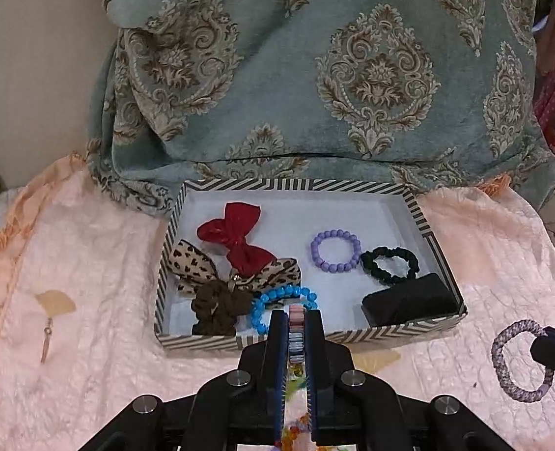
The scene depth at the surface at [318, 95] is 41.7 cm.
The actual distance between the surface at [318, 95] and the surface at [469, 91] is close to 27.8 cm.
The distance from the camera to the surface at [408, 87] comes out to 41.5 cm.
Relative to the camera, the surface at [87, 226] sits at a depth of 38.1 cm.
